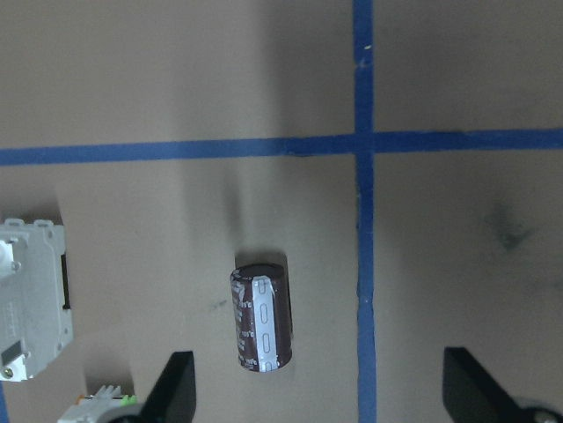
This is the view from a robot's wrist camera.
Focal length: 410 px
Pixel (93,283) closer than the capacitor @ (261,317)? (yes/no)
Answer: No.
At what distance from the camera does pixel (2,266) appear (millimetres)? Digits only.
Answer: 205
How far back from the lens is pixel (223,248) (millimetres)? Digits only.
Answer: 234
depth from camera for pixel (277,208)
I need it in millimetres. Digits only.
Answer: 227
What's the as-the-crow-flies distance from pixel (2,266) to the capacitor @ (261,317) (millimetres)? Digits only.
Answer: 134
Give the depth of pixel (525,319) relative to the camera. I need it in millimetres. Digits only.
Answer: 229
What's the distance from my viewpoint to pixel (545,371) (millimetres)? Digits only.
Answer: 235
